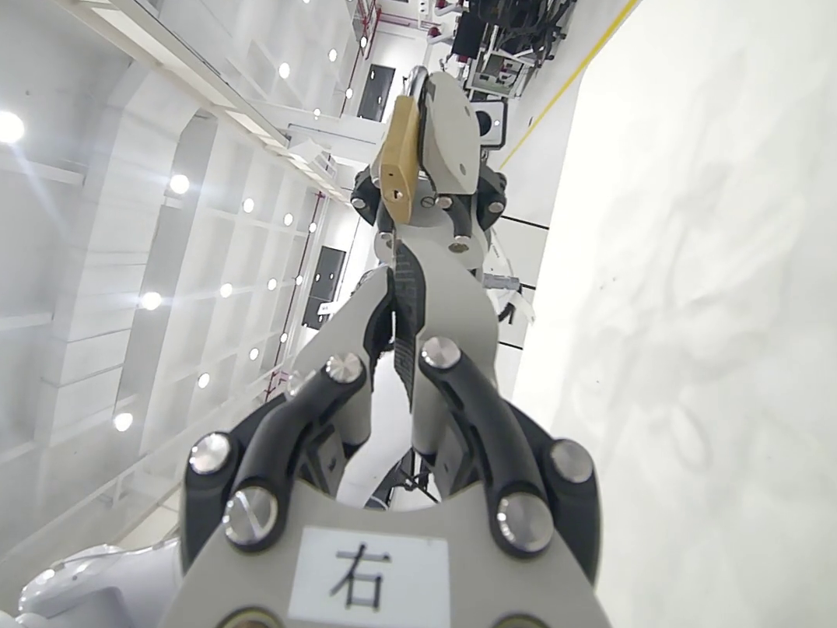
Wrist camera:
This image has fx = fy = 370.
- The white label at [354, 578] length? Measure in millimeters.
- Roughly 22 millimeters.
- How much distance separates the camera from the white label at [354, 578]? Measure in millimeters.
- 51 millimeters, roughly.
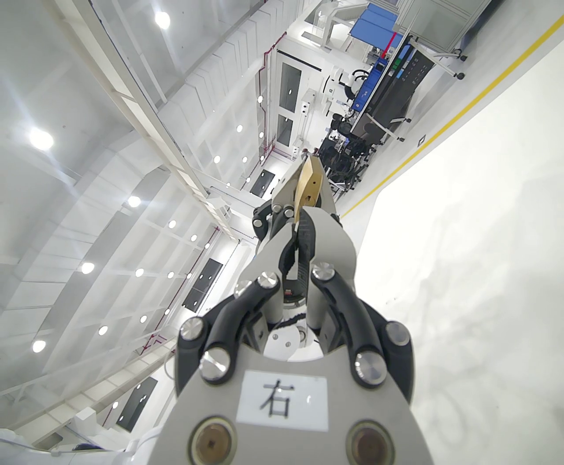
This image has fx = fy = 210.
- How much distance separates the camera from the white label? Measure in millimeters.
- 51 millimeters, roughly.
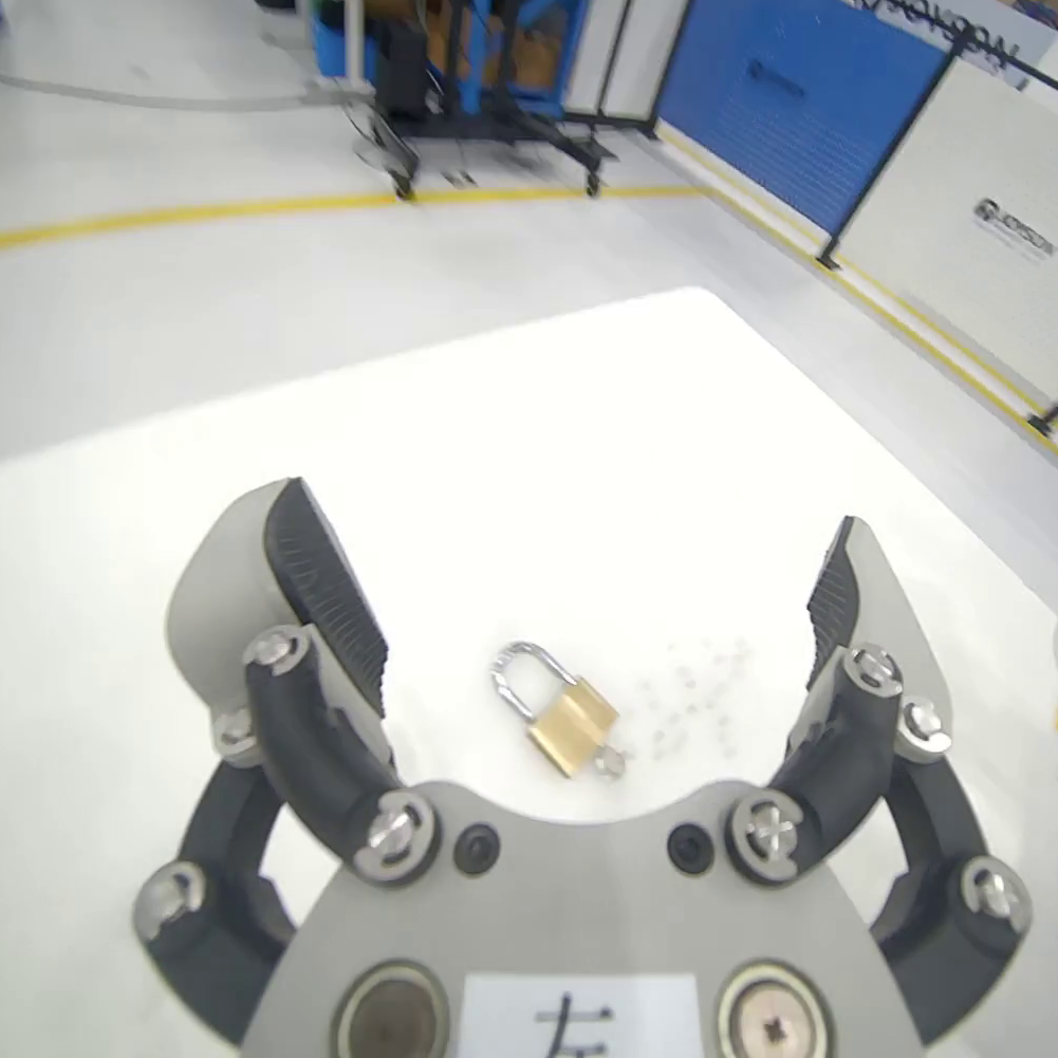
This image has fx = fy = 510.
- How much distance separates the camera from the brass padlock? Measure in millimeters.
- 285 millimeters, roughly.
